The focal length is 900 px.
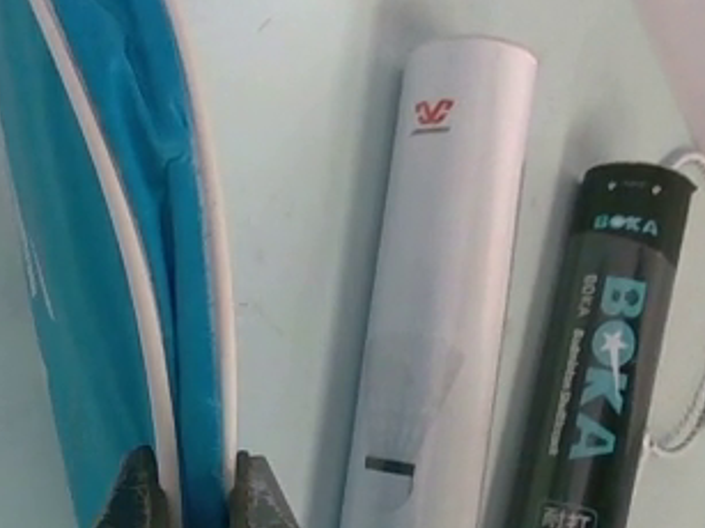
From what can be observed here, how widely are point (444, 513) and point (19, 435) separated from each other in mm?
206

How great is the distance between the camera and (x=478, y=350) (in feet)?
1.43

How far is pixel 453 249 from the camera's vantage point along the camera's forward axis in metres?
0.43

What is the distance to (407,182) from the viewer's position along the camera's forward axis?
1.470 feet

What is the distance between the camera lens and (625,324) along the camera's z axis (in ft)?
1.85

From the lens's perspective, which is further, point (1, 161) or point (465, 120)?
point (465, 120)

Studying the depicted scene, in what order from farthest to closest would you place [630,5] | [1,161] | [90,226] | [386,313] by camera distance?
1. [630,5]
2. [386,313]
3. [1,161]
4. [90,226]

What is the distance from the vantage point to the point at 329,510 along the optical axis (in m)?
0.45

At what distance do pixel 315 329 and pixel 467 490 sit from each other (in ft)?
0.35

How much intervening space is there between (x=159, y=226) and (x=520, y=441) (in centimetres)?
47.9

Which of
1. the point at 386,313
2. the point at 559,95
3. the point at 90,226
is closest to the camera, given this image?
the point at 90,226

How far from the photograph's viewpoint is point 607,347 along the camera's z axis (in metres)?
0.56

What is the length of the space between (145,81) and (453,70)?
1.086 feet

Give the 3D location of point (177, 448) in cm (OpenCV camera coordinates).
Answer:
(-2.4, 2.6, 12.2)

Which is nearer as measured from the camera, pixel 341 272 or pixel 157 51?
pixel 157 51

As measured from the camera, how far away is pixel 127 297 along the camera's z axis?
0.416ft

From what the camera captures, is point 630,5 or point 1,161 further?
point 630,5

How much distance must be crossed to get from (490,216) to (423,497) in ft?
0.45

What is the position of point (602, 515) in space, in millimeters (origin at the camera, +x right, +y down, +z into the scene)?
(145, 148, 537)

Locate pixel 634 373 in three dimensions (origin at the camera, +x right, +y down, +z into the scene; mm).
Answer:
(166, 67, 560)

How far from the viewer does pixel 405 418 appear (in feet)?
1.40

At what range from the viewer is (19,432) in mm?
320

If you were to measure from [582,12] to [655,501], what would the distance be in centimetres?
37.3
